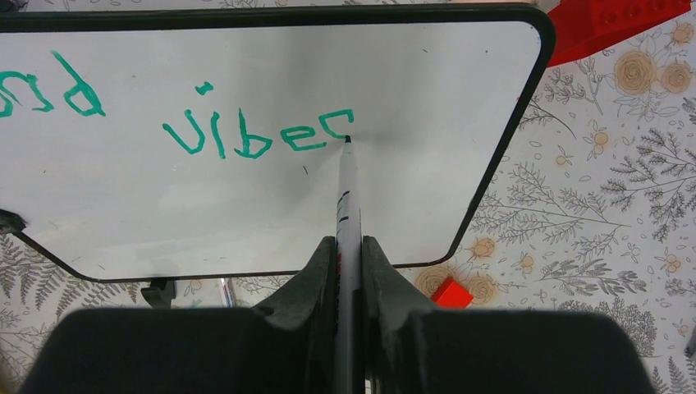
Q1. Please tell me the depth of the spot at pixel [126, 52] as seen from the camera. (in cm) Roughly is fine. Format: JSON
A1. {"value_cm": 13}

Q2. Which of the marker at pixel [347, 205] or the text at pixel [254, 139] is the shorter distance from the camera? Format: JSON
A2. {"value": "marker"}

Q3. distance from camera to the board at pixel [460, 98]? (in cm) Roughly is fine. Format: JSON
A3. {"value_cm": 16}

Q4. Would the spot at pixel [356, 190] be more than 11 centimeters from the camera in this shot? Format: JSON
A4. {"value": true}

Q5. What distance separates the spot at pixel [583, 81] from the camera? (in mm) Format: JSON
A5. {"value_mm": 318}

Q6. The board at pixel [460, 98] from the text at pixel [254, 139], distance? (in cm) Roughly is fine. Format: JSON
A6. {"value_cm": 10}

